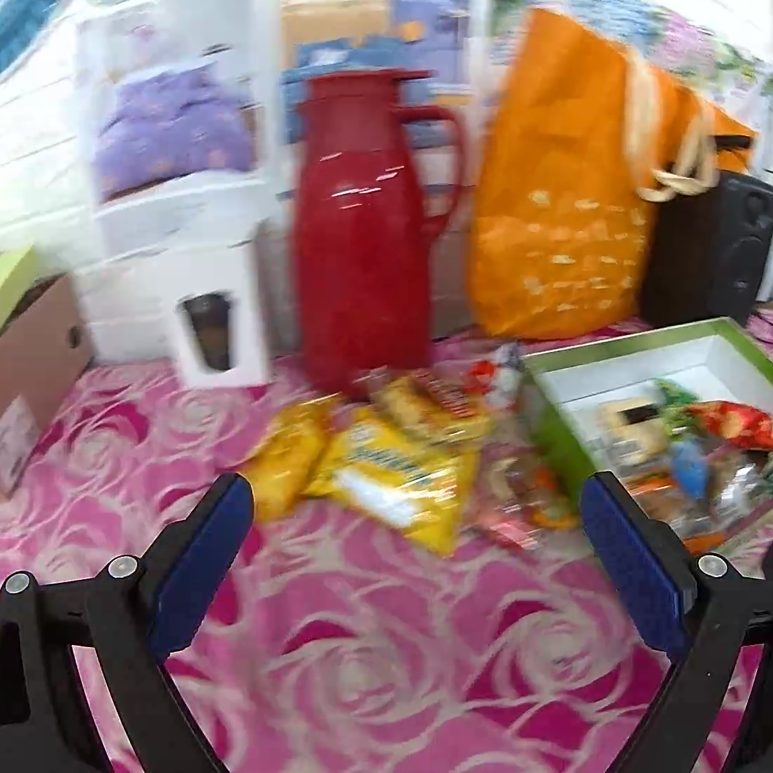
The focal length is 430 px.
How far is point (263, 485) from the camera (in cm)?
26.2
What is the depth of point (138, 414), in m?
0.355
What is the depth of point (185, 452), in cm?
32.3
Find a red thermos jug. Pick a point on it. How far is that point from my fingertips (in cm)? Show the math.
Where the fingertips would meet: at (416, 467), depth ≈ 13.1 cm
Red thermos jug: at (366, 228), depth ≈ 33.7 cm
Forward = object depth - fingertip depth = 33.7 - 13.1 = 20.6 cm
Right of the fingertips ≈ -4.1 cm
Down from the fingertips ≈ -13.7 cm
Straight-line distance = √(forward² + right² + down²) = √(20.6² + (-4.1)² + (-13.7)²) = 25.1 cm
